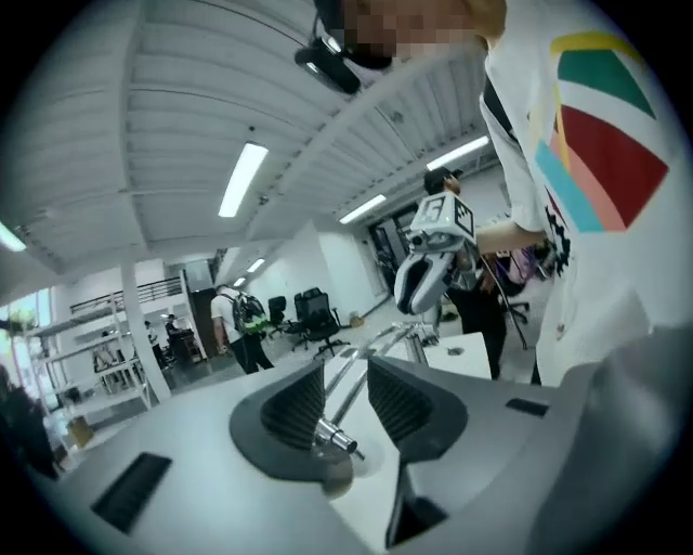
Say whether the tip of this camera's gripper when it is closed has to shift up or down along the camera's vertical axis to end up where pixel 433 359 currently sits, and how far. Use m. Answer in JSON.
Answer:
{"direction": "down", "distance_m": 0.199}

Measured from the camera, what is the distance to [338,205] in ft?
12.432

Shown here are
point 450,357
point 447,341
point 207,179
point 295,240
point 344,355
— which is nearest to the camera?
point 450,357

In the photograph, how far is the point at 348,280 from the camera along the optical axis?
401.8 centimetres

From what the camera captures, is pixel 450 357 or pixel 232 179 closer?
pixel 450 357

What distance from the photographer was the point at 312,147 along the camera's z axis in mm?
1693

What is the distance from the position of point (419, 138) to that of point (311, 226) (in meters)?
2.802

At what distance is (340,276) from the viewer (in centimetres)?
385.0

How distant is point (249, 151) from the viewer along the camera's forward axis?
1128 mm

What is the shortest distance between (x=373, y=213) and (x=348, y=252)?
5.086 ft

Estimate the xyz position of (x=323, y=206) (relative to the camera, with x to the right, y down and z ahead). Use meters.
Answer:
(-0.513, -1.647, 3.563)

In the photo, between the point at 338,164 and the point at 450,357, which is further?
the point at 338,164

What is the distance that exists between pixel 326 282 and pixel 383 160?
2.765m

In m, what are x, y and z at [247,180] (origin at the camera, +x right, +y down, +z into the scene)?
(-1.056, -1.052, 1.454)

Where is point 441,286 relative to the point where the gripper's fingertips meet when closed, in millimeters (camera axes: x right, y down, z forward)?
(125, -41, 99)

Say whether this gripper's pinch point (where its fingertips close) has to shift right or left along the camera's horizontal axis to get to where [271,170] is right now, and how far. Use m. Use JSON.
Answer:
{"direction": "left", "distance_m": 1.044}

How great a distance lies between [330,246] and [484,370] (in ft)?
12.318

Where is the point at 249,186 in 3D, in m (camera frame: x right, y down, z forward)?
(-1.426, -1.357, 2.046)

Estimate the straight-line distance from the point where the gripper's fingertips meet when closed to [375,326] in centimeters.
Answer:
328.7

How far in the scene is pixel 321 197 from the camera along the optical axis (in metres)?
3.166

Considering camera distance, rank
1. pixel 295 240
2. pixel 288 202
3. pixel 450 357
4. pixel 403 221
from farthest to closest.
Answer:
1. pixel 403 221
2. pixel 295 240
3. pixel 288 202
4. pixel 450 357

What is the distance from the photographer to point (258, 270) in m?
5.128

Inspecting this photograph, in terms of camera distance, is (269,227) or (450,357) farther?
(269,227)

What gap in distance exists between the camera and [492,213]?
3.305 m

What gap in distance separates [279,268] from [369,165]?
11.545ft

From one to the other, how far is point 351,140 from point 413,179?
220.2 cm

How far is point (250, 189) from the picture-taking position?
209.4cm
